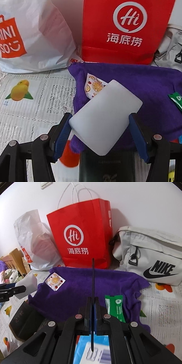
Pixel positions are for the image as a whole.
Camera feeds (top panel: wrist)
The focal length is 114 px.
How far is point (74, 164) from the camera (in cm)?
16.5
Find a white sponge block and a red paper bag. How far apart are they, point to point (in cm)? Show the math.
White sponge block: at (105, 117), depth ≈ 11.2 cm
Red paper bag: at (126, 18), depth ≈ 23.5 cm
Gap in the image plane ≈ 20.3 cm
Depth gap = 23.5 − 11.2 = 12.3 cm
Straight-line distance = √(gap in the image plane² + depth gap²) = √(20.3² + 12.3²) = 23.7 cm
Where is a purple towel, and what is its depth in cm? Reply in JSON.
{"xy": [148, 90], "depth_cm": 29.8}
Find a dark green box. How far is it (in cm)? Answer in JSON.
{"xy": [107, 174], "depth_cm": 11.6}
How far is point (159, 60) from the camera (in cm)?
37.6
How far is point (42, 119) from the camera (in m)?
0.208
